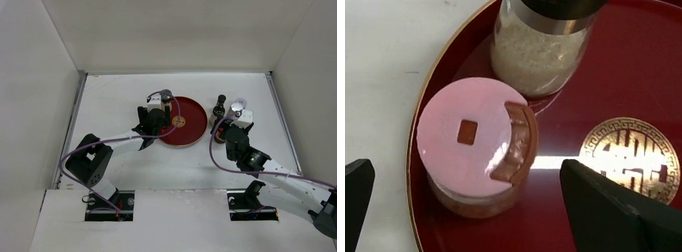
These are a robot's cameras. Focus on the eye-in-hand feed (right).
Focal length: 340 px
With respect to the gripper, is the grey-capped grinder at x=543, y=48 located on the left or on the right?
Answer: right
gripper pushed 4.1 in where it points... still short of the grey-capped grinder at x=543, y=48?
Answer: no
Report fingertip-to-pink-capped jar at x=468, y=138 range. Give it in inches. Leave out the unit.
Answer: 1.0
